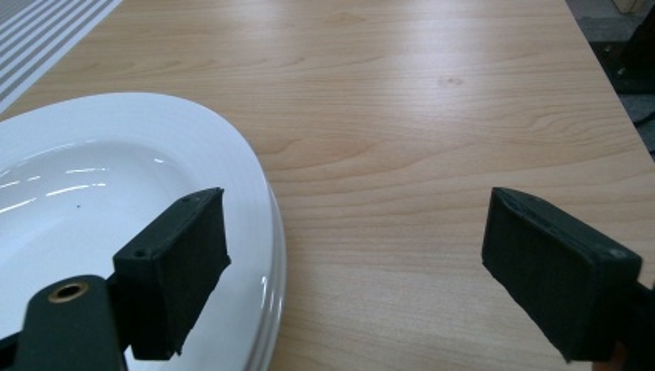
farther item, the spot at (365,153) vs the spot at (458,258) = The spot at (365,153).
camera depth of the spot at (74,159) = 174 mm.
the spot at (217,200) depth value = 90 mm.
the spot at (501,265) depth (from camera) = 88 mm.
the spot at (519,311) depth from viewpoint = 145 mm.
